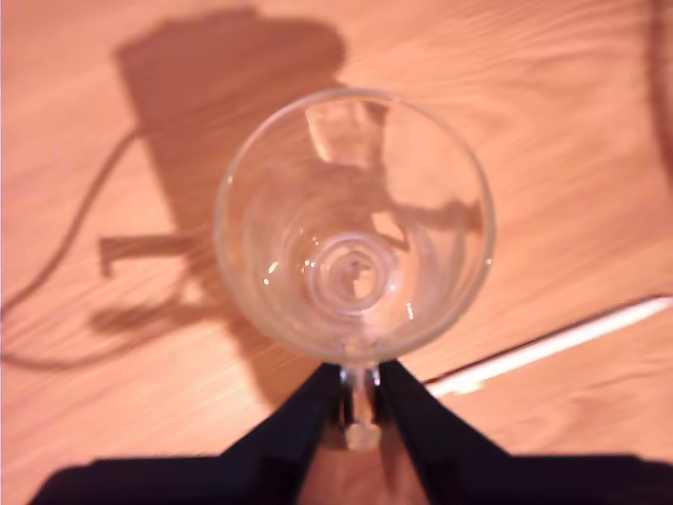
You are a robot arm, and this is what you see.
Question: Report the depth value at the pen located at <557, 342>. Use cm. Just the number.
Answer: 26

Question: Is it the case that the surface at <580, 267> lies farther from the camera than the surface at <412, 419>?
Answer: Yes

Question: How far back from the lens is the surface at <213, 199>? Use cm. Just the number.
Answer: 24

Question: How far away from the viewer does the surface at <348, 27> sit? Use cm. Just the number.
Answer: 25

Question: What's the distance to the surface at <200, 88> from the camera position? Use cm. Just the number.
Answer: 24

